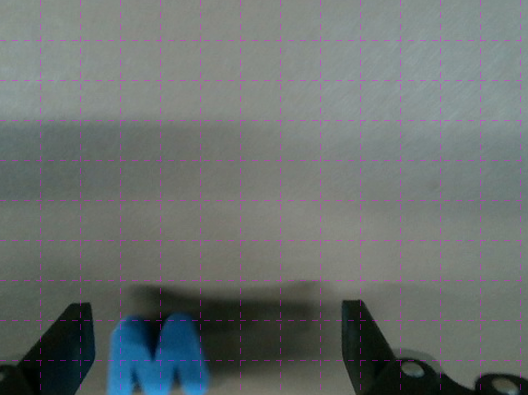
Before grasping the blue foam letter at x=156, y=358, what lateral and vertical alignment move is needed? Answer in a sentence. Getting the TCP in line with the blue foam letter at x=156, y=358 takes 24 mm left and 20 mm down.
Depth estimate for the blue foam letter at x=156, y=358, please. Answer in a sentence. From where the picture was taken, the blue foam letter at x=156, y=358 is about 164 mm away.
